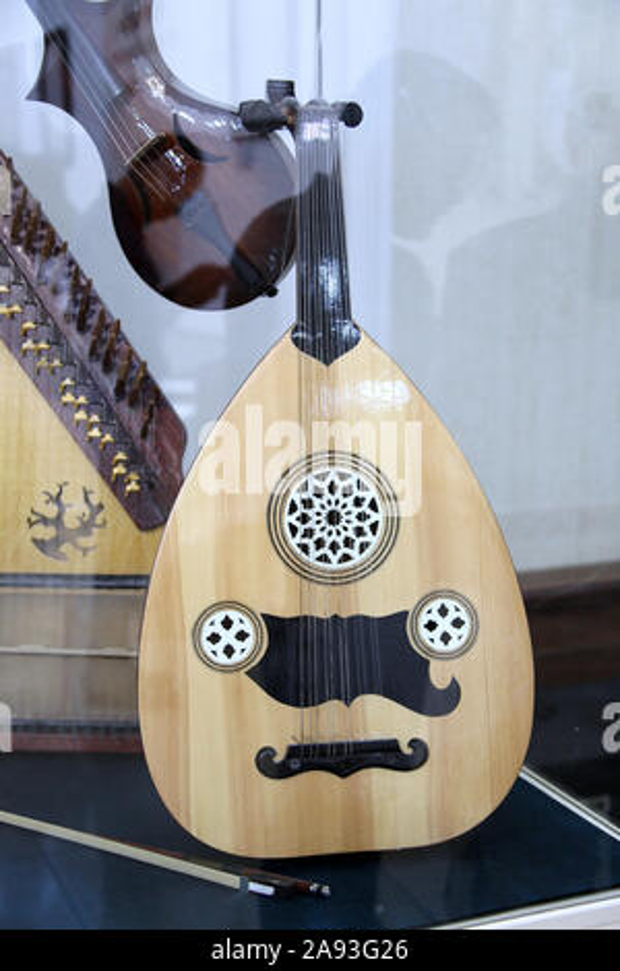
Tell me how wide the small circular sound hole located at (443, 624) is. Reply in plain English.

The span of the small circular sound hole located at (443, 624) from edge to edge is 6cm.

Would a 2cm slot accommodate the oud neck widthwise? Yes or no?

no

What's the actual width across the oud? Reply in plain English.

The width of the oud is 34cm.

